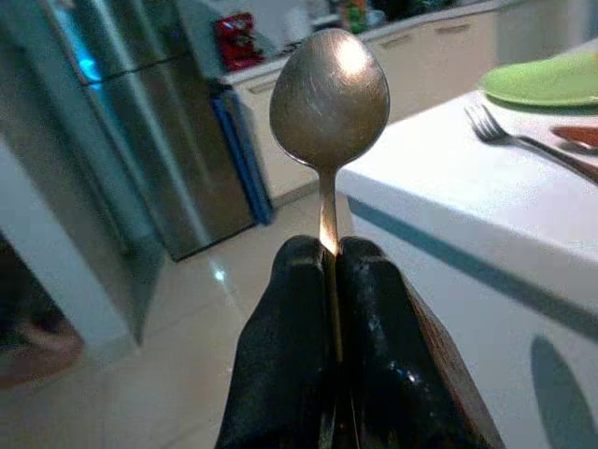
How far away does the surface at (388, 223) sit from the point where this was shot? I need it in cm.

About 32.4 cm from the camera.

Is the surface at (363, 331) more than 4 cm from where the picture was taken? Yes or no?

Yes.

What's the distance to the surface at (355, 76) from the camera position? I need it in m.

Its depth is about 0.127 m.

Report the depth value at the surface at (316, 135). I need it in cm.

Maybe 12.7 cm.

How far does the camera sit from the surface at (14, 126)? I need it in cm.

Looks like 109.9 cm.

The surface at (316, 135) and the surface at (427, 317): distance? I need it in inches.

~3.1 in

